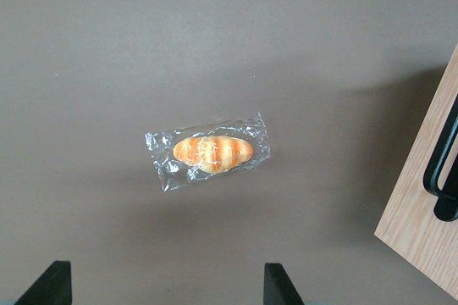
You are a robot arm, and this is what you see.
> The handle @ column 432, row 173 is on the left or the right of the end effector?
right
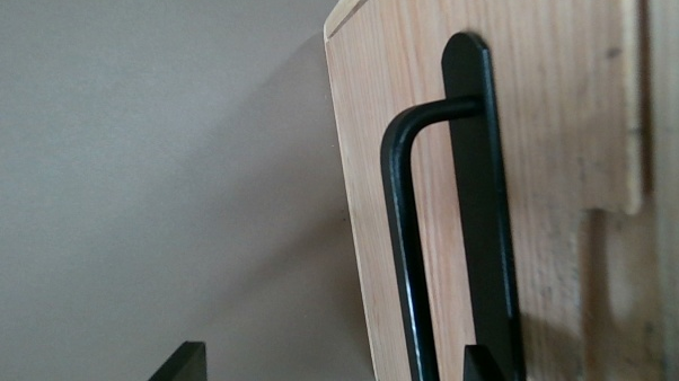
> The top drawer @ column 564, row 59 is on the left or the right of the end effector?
right
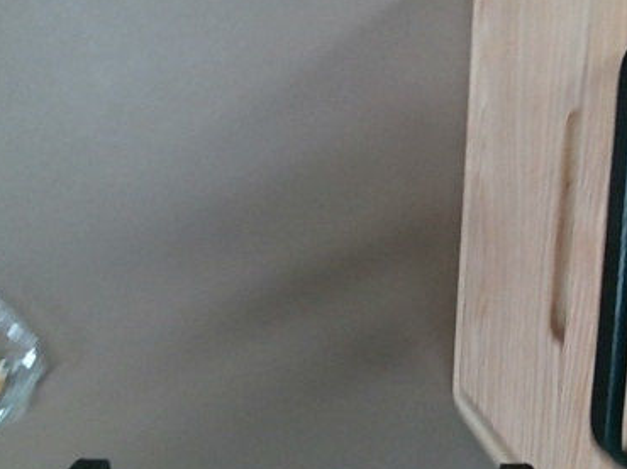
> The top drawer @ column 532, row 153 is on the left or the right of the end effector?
right
